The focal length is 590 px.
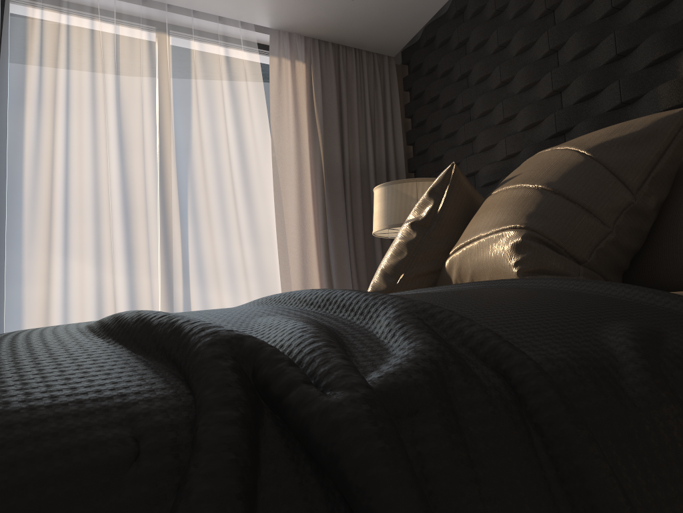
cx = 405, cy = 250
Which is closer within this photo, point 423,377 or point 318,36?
point 423,377

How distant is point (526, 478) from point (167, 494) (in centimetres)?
17

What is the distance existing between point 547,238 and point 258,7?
9.94ft

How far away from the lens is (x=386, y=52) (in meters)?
4.27

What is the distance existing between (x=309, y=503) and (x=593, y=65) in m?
2.59

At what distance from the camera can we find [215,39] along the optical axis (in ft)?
11.9

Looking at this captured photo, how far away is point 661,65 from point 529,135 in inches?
32.0

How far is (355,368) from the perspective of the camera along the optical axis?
0.29 meters

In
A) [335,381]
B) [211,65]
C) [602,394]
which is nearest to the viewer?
[335,381]

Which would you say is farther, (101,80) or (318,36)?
(318,36)

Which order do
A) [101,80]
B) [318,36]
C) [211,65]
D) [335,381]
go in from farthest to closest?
1. [318,36]
2. [211,65]
3. [101,80]
4. [335,381]

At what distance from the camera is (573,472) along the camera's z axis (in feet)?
0.96

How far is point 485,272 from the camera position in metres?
1.29

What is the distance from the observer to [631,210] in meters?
1.21

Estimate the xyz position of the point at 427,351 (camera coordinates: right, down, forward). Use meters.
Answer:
(0.01, 0.06, 0.33)

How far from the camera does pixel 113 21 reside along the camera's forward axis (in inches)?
132

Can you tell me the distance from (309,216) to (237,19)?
1.31 m

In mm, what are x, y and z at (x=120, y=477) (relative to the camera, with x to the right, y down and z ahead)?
(-113, 90, 233)

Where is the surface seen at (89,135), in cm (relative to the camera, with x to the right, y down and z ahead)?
(-171, -62, 318)

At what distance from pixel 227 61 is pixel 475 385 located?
12.4ft

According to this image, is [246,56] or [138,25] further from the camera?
[246,56]

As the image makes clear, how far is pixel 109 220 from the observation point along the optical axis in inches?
124

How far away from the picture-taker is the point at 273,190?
148 inches
